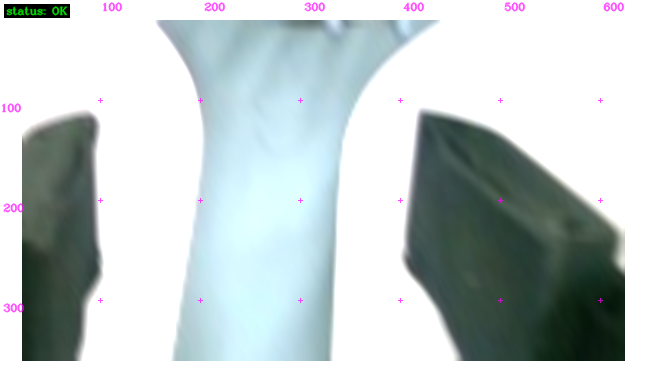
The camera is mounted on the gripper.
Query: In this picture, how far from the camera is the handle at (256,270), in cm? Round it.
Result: I'd estimate 10 cm.
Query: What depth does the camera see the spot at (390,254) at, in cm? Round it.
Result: Somewhere near 24 cm.
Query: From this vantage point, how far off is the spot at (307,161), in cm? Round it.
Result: It's roughly 10 cm from the lens.
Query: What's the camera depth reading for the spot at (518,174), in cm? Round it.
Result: 9 cm or so.
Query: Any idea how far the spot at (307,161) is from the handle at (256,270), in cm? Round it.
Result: Looks like 2 cm.
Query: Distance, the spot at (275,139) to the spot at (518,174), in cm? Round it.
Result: That's roughly 3 cm.
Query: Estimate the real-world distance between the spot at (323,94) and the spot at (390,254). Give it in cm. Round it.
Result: I'd say 14 cm.
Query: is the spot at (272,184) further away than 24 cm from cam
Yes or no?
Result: No
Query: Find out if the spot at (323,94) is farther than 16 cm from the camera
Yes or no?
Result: No
